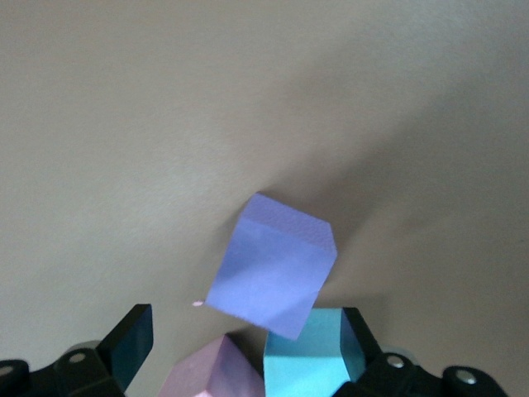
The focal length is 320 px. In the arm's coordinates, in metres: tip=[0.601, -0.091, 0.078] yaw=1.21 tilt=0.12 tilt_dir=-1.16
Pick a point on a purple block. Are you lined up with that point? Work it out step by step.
Purple block: at (279, 256)
Going straight down, the gripper lands at: (252, 302)
Gap right in the picture ≈ 0.016 m
Gap up in the picture ≈ 0.028 m
Picture right, in the arm's axes = (cos(yaw), sin(yaw)) = (cos(1.21), sin(1.21)) = (0.353, 0.936)
Picture up, in the arm's axes = (-sin(yaw), cos(yaw)) = (-0.936, 0.353)
Move = gap right × picture right + gap up × picture up = 0.016 × (0.353, 0.936) + 0.028 × (-0.936, 0.353) = (-0.021, 0.025) m
Target = tip + move = (0.601, -0.091) + (-0.021, 0.025) = (0.580, -0.066) m
Distance to move = √((-0.021)² + 0.025²) = 0.033 m
Lined up (within 0.02 m)? 0.033 ≥ 0.02, so no
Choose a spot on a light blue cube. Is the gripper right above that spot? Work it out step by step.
Light blue cube: at (306, 367)
Going straight down, the gripper lands at: (252, 302)
Gap right in the picture ≈ 0.032 m
Gap up in the picture ≈ -0.045 m
Picture right, in the arm's axes = (cos(yaw), sin(yaw)) = (cos(1.21), sin(1.21)) = (0.353, 0.936)
Picture up, in the arm's axes = (-sin(yaw), cos(yaw)) = (-0.936, 0.353)
Move = gap right × picture right + gap up × picture up = 0.032 × (0.353, 0.936) + (-0.045) × (-0.936, 0.353) = (0.053, 0.014) m
Target = tip + move = (0.601, -0.091) + (0.053, 0.014) = (0.654, -0.077) m
Distance to move = √(0.053² + 0.014²) = 0.055 m
Lined up (within 0.02 m)? 0.055 ≥ 0.02, so no
